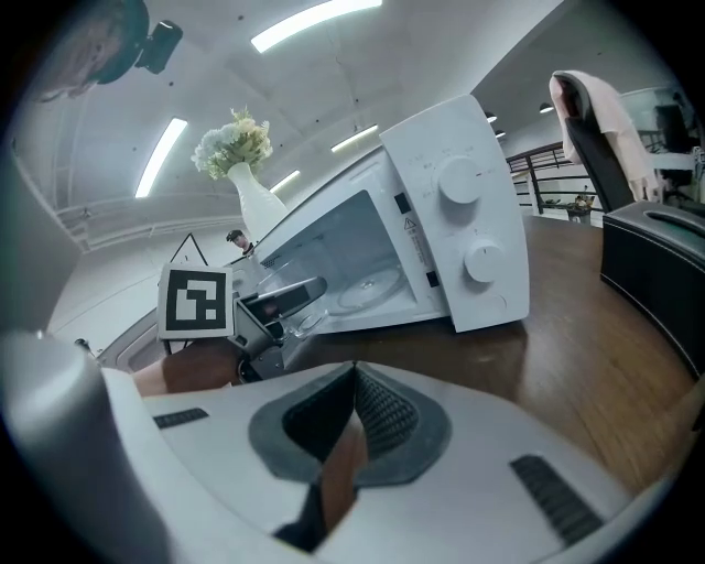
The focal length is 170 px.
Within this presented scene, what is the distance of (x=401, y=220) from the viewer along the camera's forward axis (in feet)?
0.624

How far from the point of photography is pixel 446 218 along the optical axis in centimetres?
14.0

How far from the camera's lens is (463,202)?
0.380ft

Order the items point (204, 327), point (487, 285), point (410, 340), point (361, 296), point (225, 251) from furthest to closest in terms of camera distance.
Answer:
point (225, 251) > point (361, 296) > point (410, 340) > point (487, 285) > point (204, 327)

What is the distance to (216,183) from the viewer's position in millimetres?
3063

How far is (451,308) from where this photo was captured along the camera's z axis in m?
0.184

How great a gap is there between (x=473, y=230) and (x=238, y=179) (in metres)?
0.468

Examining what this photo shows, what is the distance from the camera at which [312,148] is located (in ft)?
12.686

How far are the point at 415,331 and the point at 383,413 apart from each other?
20.4cm

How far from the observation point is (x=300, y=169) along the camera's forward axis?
430.7 cm

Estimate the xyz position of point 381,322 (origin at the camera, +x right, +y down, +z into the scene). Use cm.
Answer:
(4.5, 7.0, 28.2)

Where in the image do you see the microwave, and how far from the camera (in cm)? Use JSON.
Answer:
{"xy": [463, 209], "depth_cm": 12.9}

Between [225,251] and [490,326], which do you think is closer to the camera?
[490,326]

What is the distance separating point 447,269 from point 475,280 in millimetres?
33

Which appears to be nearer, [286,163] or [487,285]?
[487,285]

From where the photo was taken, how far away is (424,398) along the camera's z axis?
62mm

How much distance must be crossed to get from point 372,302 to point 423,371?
15.8 centimetres

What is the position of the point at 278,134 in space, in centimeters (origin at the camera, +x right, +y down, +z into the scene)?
(-179.3, -340.7, 290.3)
